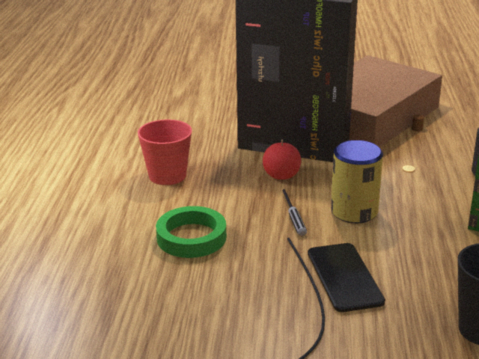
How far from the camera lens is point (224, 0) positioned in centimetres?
225.2

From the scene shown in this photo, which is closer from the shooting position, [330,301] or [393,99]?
[330,301]

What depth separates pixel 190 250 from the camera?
1194 millimetres

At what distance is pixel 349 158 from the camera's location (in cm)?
122.8

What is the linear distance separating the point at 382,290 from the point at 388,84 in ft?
1.818

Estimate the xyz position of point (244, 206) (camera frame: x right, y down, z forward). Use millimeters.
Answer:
(8, 43, 1323)

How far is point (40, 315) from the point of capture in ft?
3.575

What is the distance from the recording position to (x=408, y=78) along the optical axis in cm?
159.1

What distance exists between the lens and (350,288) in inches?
44.09

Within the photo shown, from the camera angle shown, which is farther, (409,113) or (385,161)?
(409,113)

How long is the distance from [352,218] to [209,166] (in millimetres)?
295

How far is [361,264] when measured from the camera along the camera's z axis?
116.7 cm

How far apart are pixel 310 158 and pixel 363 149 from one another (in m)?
0.215

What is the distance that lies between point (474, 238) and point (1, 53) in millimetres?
1199

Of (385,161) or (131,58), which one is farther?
(131,58)

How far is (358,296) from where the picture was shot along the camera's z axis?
1.104 meters

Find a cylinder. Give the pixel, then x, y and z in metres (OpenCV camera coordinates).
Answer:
(418, 123), at (0.332, -0.105, 1.538)

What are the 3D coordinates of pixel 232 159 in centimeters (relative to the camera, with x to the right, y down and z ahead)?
(-1.3, -3.5, 145.9)
